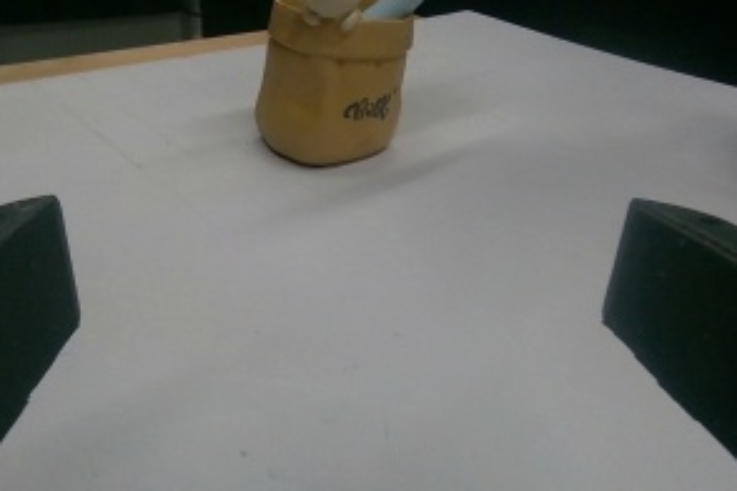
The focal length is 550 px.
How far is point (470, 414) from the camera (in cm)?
17.3
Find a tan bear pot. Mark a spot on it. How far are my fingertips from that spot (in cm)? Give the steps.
Where the fingertips would meet: at (338, 228), depth ≈ 10.8 cm
Tan bear pot: at (329, 96), depth ≈ 27.7 cm
Forward = object depth - fingertip depth = 27.7 - 10.8 = 16.9 cm
Right of the fingertips ≈ 0.3 cm
Down from the fingertips ≈ -7.5 cm
Total distance = √(forward² + right² + down²) = √(16.9² + 0.3² + (-7.5)²) = 18.5 cm
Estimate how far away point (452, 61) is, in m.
0.50
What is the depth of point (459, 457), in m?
0.16
